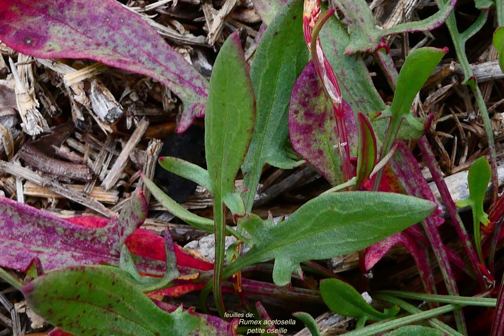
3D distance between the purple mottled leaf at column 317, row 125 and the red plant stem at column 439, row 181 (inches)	1
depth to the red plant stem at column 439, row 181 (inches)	5
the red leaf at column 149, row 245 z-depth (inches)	5
